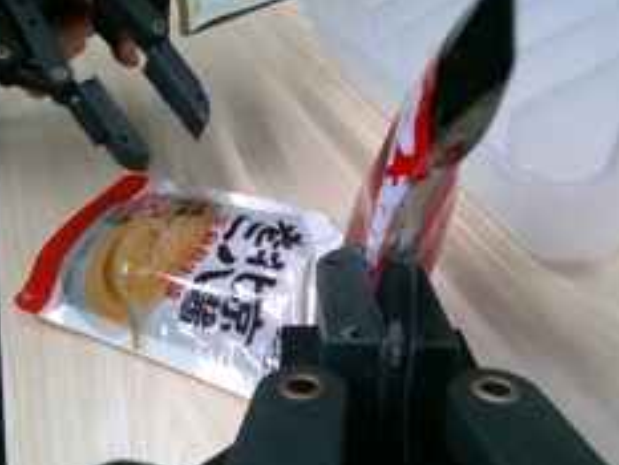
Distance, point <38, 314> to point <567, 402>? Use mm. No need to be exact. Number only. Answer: 221
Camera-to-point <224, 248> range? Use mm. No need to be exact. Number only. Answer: 245
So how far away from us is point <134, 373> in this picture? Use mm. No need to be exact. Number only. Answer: 236
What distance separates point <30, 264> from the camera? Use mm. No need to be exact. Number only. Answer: 300
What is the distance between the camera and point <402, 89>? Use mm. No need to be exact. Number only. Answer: 246
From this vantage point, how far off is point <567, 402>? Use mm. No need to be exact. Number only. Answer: 185
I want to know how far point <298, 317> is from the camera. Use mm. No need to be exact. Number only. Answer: 218
